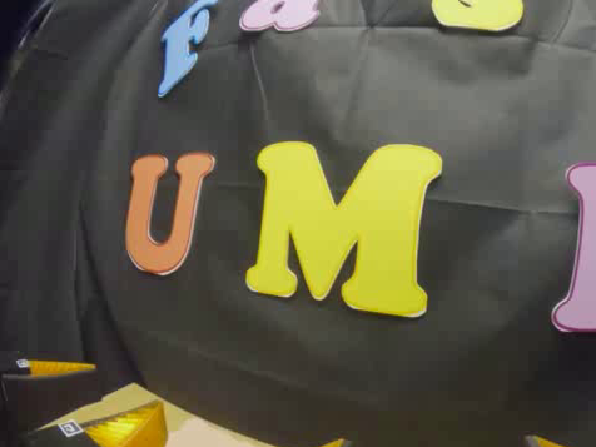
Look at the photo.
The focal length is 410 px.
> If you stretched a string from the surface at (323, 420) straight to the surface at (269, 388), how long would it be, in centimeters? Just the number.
13.2
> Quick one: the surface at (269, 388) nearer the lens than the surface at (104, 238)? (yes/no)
Yes
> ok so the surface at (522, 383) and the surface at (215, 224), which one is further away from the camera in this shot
surface at (215, 224)
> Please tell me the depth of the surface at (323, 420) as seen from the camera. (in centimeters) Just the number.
73.0
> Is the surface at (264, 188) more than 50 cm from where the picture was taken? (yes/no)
Yes
